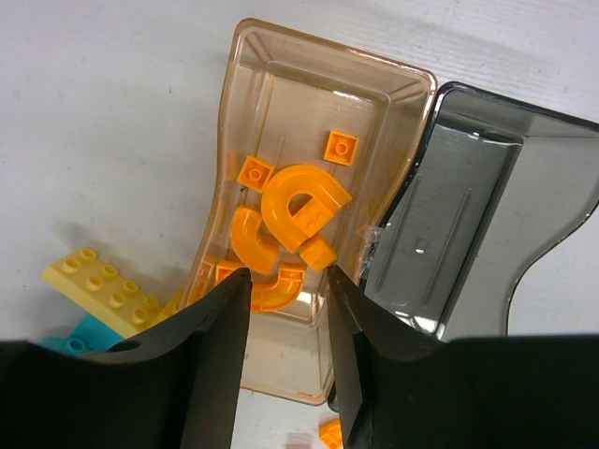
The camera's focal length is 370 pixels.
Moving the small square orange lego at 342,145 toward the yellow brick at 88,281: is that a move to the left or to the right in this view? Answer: Left
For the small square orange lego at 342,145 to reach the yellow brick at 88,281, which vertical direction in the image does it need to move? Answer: Down
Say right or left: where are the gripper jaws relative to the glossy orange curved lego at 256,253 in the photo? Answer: Right
